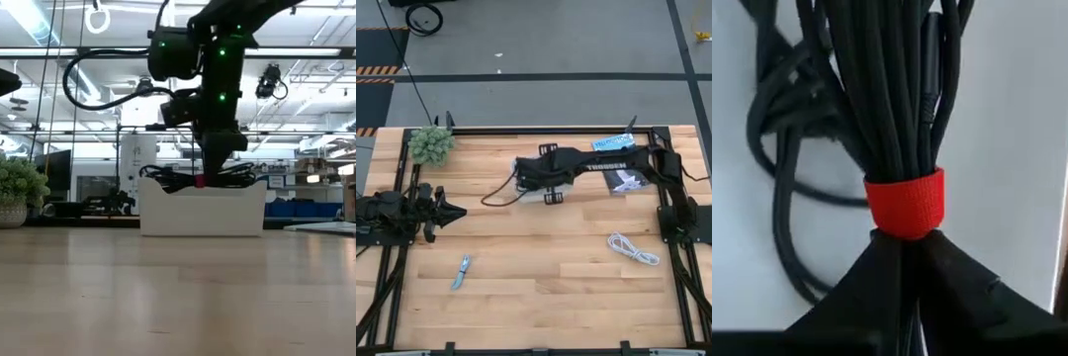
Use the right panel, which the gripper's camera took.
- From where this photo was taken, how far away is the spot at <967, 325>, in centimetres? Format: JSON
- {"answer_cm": 6.4}
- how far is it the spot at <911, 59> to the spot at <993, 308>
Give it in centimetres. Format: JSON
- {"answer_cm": 6.0}
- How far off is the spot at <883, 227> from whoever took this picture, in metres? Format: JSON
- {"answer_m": 0.098}
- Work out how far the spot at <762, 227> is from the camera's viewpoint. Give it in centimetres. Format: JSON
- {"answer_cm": 17.7}
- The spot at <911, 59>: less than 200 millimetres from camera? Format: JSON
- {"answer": true}
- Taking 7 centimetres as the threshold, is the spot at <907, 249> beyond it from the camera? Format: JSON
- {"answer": true}
